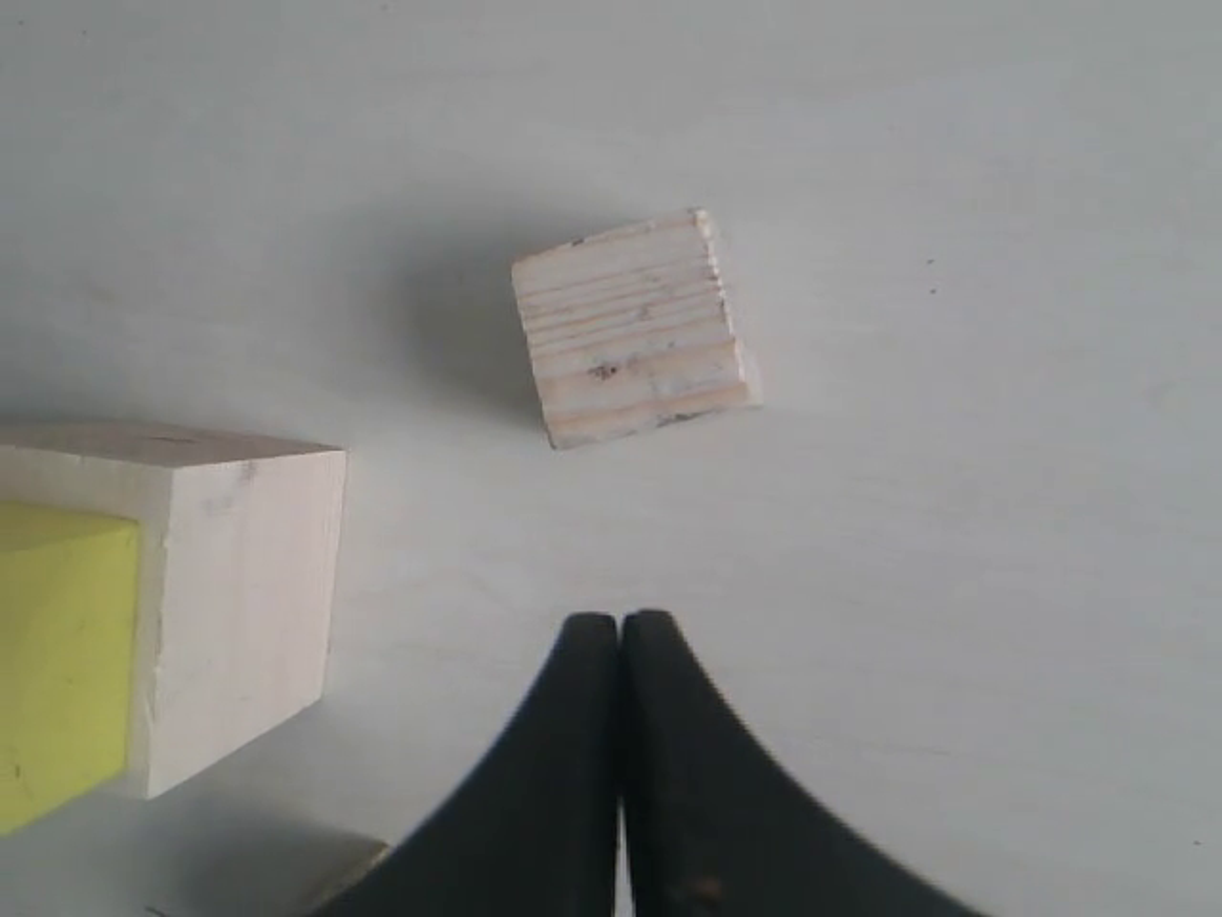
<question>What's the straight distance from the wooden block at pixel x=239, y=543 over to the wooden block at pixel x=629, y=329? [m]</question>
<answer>0.117</answer>
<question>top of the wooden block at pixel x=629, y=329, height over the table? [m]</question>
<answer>0.049</answer>
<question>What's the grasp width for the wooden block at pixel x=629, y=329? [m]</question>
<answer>0.049</answer>
